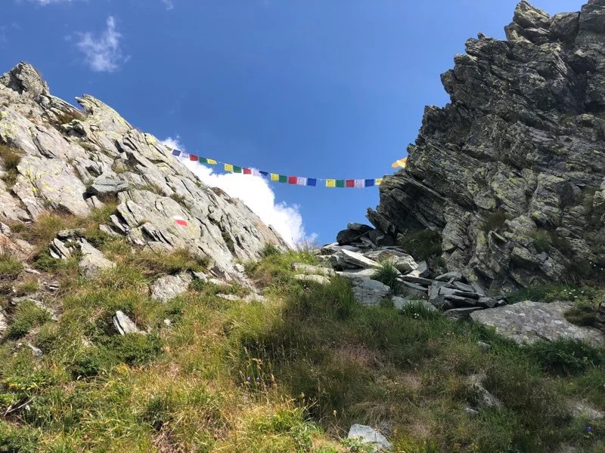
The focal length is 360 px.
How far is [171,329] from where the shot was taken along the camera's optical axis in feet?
23.2

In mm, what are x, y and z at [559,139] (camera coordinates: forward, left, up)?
(15555, -11085, 3771)

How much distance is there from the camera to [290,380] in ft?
19.2

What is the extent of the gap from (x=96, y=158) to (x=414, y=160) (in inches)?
638

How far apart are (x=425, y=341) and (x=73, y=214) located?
33.1 feet

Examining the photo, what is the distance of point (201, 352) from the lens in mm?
6406

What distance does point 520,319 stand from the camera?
9453mm

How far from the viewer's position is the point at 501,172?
16297mm

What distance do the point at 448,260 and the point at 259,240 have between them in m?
8.34

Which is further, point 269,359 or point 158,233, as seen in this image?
point 158,233

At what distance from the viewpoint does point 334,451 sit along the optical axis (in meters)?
4.24

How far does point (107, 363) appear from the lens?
18.8ft

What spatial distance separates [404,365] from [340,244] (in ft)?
58.2

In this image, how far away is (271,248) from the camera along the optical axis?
15312mm

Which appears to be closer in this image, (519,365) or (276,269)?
(519,365)

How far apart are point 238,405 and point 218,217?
34.8 feet

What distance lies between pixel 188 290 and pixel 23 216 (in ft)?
16.3

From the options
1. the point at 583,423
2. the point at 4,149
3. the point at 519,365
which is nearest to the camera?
the point at 583,423

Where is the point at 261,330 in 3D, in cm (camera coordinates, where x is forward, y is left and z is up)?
(706, 81, -204)

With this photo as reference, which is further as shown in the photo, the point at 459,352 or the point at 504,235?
the point at 504,235

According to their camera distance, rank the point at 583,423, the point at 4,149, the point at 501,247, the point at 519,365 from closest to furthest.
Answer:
the point at 583,423
the point at 519,365
the point at 4,149
the point at 501,247

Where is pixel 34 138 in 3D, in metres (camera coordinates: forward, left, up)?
(13.27, 9.88, 3.25)

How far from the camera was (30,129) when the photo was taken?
13711 millimetres
